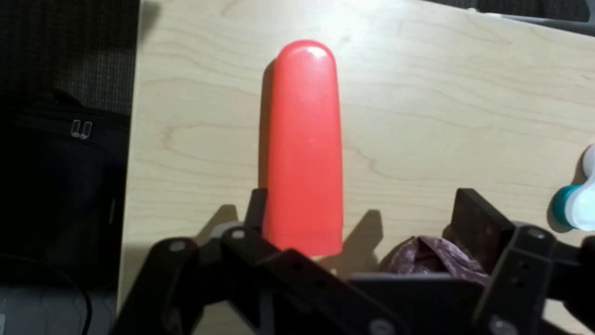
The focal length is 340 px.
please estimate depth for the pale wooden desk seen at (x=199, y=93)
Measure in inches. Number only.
7.4
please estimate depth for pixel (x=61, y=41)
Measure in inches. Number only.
34.8
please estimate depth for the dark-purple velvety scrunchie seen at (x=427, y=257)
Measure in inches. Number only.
7.9
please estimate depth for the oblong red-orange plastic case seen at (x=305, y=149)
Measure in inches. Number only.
6.9
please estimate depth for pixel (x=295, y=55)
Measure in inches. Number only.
6.9
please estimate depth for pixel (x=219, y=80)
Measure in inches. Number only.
7.4
